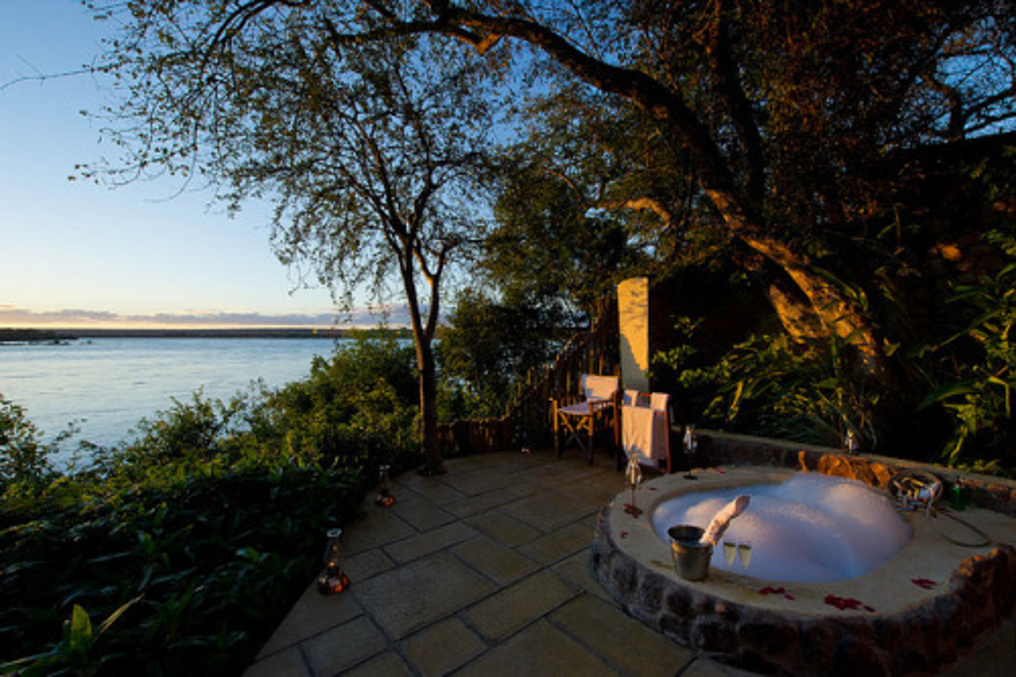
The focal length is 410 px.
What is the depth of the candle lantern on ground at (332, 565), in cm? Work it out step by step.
Edges: (327, 530), (336, 593)
True size ≈ 35.7 cm
Apparent size = √((336 − 327)² + (593 − 530)²) = 64 px
Depth = focal length × true size ÷ apparent size = 410 × 35.7 ÷ 64 = 228.7 cm
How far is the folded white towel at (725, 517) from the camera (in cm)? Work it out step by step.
Edges: (745, 494), (703, 544)
True size ≈ 32.5 cm
Apparent size = √((745 − 703)² + (544 − 494)²) = 65 px
Depth = focal length × true size ÷ apparent size = 410 × 32.5 ÷ 65 = 205.0 cm
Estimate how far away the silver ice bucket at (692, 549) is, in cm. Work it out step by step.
Edges: (689, 525), (689, 581)
True size ≈ 25.6 cm
Apparent size = 581 − 525 = 56 px
Depth = focal length × true size ÷ apparent size = 410 × 25.6 ÷ 56 = 187.4 cm
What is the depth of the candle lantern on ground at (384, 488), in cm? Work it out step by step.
Edges: (388, 464), (383, 507)
True size ≈ 37.0 cm
Apparent size = √((388 − 383)² + (507 − 464)²) = 43 px
Depth = focal length × true size ÷ apparent size = 410 × 37.0 ÷ 43 = 352.8 cm
